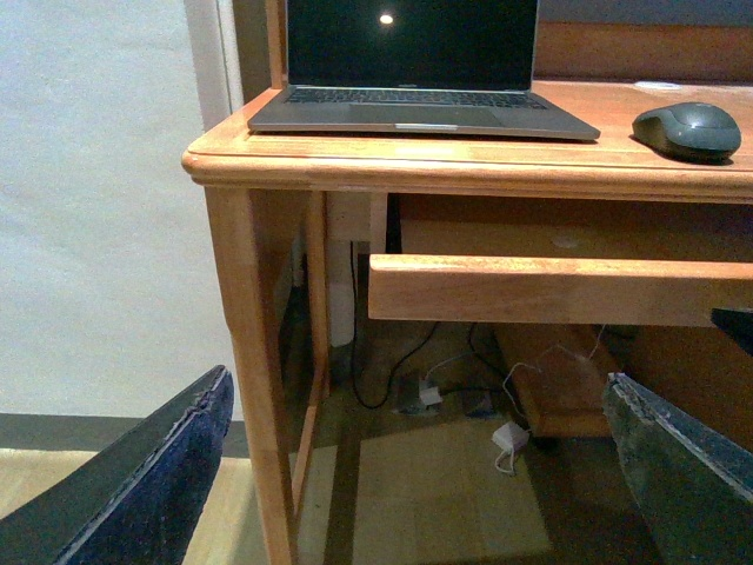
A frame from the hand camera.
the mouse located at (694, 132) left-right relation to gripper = right
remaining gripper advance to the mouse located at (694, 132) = 287 millimeters
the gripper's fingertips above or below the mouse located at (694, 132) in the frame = below
